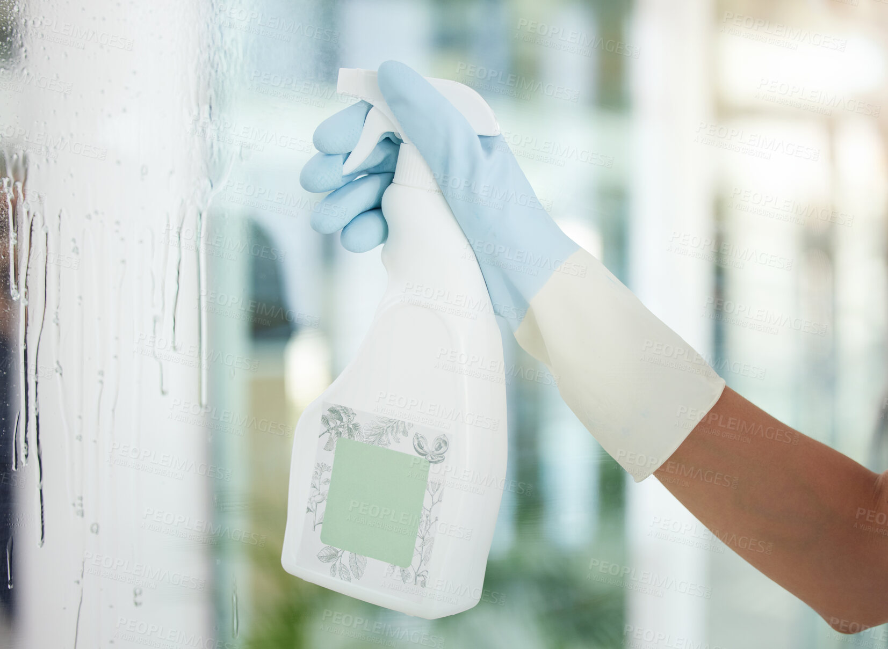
**Question:** Guess how far the blue rubber glove at (528, 274) is from the lens. Report lengths in inches.
**Answer:** 15.7

**Question:** I need to know which is nearer the camera, the surface at (4, 372) or the white spray bottle at (406, 406).
**Answer:** white spray bottle at (406, 406)

**Question:** 7 in: is the spray bottle nozzle at (388, 119) farther than that from the camera? Yes or no?
**Answer:** Yes.

**Question:** I'd like the distance from the camera to the bottle label at (374, 500). Report lengths in inches.
**Answer:** 15.7

**Question:** Compute the depth of the surface at (35, 99) in camera coordinates. Report lengths in inches.
**Answer:** 18.5

